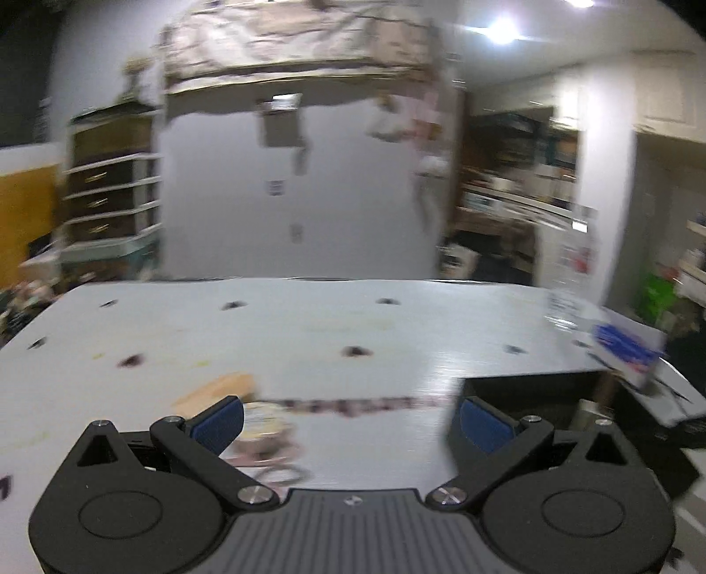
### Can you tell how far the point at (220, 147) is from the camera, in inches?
It's about 40.2in away.

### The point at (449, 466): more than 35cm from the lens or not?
no

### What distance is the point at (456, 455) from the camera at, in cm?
Approximately 24.8cm.

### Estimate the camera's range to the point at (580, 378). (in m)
That's 0.277m.

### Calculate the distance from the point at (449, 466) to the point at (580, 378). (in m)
The distance is about 0.165m.

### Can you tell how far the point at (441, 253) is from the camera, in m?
The camera is 1.317m from the point at (441, 253).

